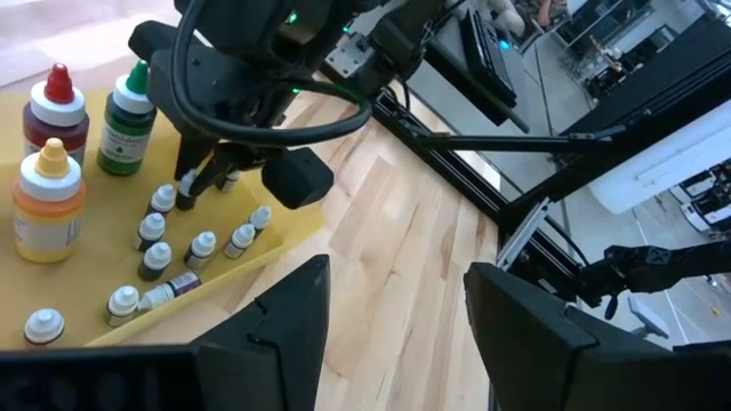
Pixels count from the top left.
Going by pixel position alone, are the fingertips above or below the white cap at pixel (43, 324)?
above
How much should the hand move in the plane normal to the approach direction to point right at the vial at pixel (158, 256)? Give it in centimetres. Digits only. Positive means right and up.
(-17.1, -7.4)
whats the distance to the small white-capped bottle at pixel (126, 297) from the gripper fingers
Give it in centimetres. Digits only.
23.7
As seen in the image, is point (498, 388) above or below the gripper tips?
below
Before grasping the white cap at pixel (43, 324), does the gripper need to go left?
yes
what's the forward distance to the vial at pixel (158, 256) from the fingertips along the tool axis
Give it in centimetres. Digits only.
15.4
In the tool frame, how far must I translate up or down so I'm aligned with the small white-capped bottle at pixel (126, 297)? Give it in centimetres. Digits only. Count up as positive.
-9.1
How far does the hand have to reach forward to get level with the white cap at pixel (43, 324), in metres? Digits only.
0.089
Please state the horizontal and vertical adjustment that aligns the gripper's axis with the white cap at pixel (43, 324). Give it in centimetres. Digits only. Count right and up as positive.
(-21.0, -8.8)
